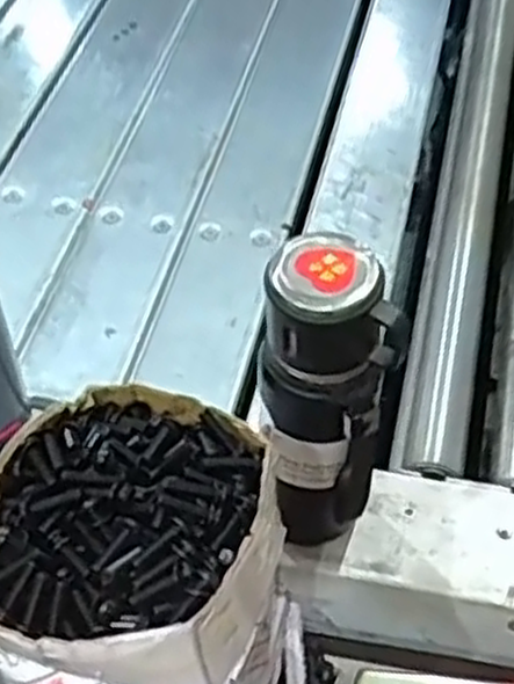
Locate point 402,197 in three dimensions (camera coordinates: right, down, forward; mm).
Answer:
(148, -143, 967)

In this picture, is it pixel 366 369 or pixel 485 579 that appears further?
pixel 485 579

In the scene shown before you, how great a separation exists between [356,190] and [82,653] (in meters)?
0.630

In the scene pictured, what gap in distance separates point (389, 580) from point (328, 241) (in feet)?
0.852

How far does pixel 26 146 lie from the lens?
0.957m

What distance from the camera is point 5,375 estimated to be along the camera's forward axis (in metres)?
0.657

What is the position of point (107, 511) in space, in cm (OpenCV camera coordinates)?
(-7.5, 8.6, 46.5)

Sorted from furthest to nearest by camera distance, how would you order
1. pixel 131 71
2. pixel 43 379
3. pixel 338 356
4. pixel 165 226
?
pixel 131 71, pixel 165 226, pixel 43 379, pixel 338 356

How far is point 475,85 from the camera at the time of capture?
112.4 centimetres

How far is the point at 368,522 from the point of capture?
0.678 metres

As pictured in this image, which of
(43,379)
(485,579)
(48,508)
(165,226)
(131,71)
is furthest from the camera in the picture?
(131,71)

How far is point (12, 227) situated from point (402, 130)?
43.5 cm

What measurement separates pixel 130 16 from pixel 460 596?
0.759 m

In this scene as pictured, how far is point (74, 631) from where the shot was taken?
1.436ft

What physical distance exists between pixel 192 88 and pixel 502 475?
1.850 feet

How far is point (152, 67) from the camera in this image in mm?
1073

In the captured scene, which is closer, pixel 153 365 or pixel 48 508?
pixel 48 508

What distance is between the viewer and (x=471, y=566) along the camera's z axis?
2.145 ft

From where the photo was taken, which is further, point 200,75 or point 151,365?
point 200,75

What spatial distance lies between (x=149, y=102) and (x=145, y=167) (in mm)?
91

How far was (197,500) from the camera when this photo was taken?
0.467 m

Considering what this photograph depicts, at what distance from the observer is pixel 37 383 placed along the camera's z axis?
0.782m

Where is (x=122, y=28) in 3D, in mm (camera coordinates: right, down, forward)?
(-145, -337, 1093)
